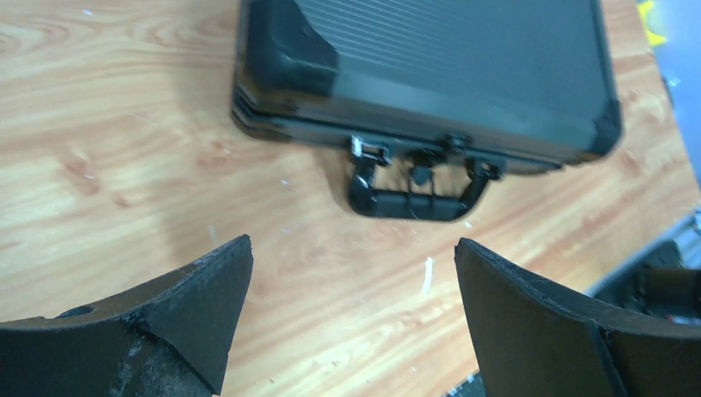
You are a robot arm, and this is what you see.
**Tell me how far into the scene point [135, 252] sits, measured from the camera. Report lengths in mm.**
About 247 mm from the camera.

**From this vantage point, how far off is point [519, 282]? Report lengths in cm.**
Maybe 10 cm.

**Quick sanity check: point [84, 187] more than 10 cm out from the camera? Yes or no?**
yes

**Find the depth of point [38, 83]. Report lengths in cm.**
Maybe 24 cm.

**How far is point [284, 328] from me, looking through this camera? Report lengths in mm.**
About 282 mm.

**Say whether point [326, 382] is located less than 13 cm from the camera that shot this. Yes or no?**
no

